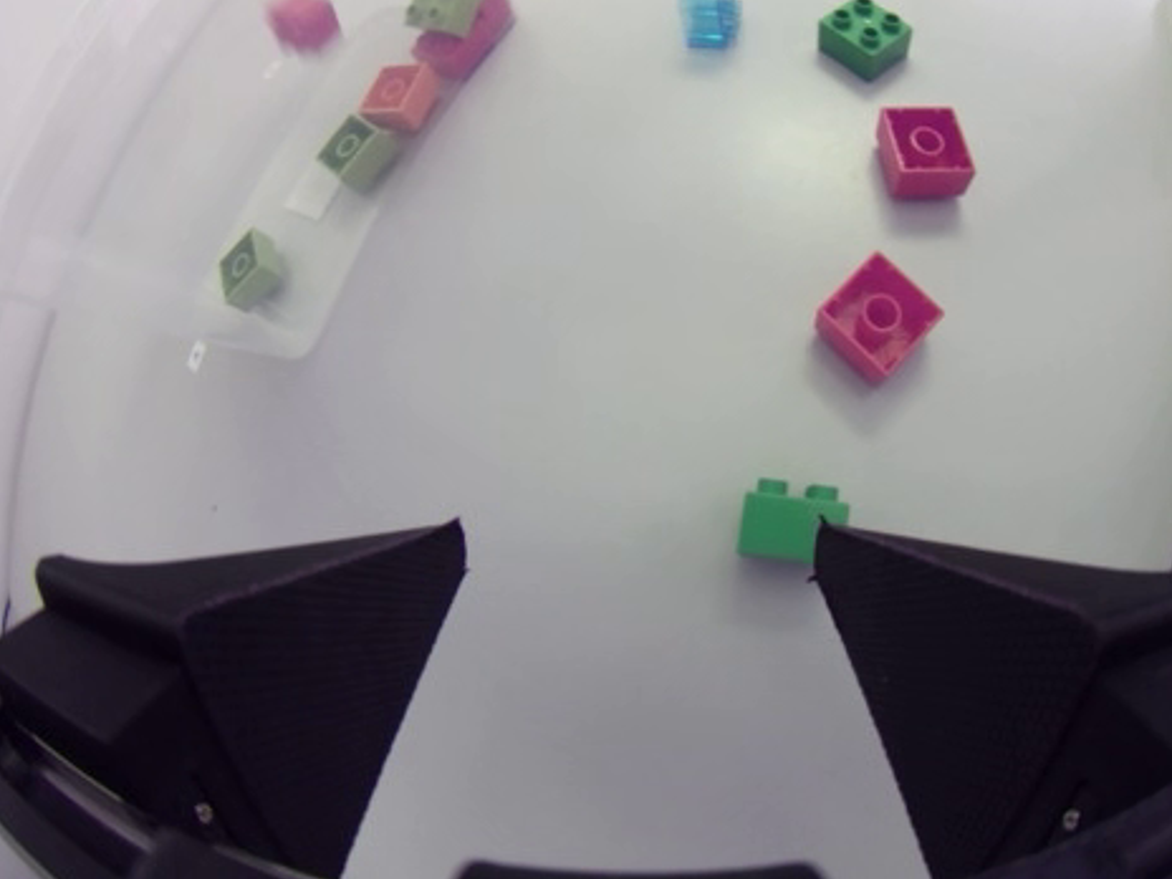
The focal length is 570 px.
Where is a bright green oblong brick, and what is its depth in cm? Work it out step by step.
Pixel: (794, 519)
Edge pixels: (787, 563), (797, 495)
Apparent span = sqrt((797 - 787)**2 + (563 - 495)**2) = 69 px
Actual span ~ 2.0 cm
Distance = focal length * actual span / apparent span = 570 * 2.0 / 69 = 16.5 cm
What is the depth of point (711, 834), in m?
0.169
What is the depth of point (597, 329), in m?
0.219
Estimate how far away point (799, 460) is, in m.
0.193
